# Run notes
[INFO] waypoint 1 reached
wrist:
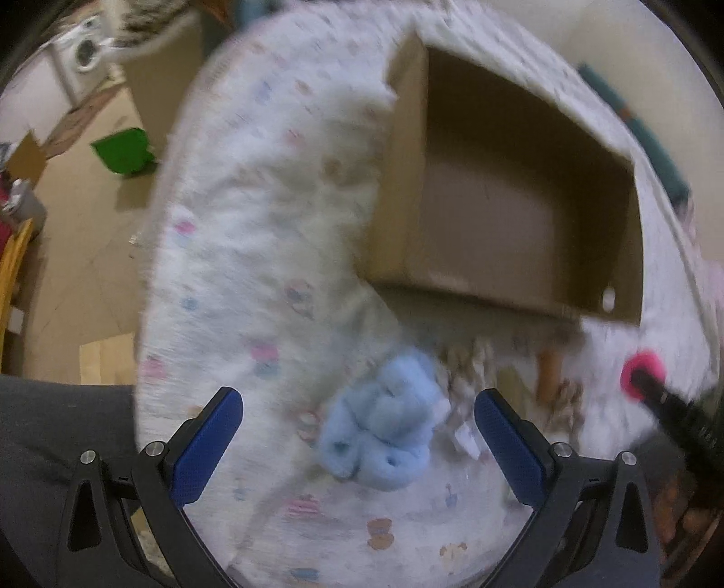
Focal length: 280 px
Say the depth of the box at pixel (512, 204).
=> 250 mm
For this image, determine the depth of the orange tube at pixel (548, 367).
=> 222 mm
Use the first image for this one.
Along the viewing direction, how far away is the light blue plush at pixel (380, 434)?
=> 136 mm
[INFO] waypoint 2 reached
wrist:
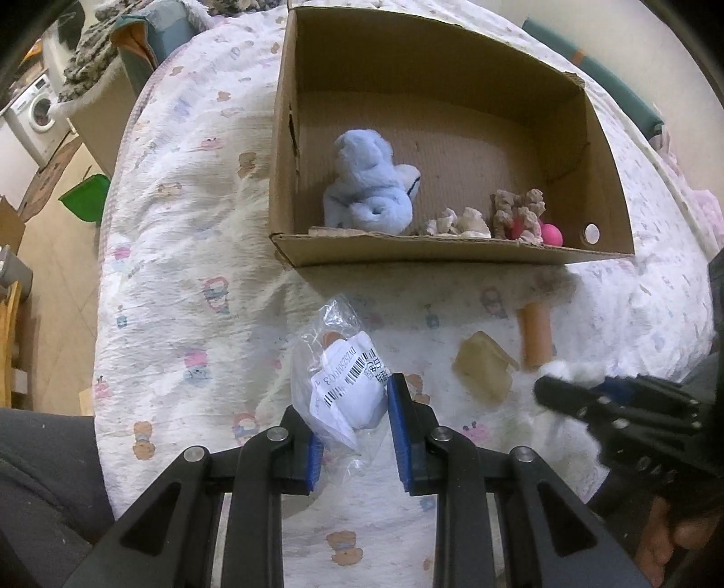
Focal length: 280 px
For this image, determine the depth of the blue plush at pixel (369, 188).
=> 154 mm
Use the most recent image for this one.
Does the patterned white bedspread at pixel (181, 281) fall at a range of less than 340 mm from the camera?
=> yes
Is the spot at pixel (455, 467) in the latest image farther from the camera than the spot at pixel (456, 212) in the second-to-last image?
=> no
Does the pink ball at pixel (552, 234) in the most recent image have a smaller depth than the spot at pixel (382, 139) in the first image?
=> yes
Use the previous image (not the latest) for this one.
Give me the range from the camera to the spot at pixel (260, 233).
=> 209 mm
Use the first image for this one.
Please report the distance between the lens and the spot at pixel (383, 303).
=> 209 mm
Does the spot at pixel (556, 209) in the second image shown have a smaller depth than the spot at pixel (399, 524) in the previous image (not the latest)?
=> no
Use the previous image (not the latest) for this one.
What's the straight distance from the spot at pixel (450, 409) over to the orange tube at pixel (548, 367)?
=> 116 mm
